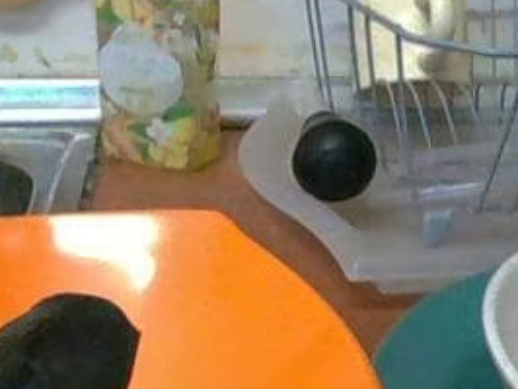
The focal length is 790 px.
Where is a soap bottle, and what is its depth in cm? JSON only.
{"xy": [158, 14], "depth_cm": 48.7}
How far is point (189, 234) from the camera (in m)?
0.301
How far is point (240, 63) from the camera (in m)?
0.631
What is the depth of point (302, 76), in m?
0.640
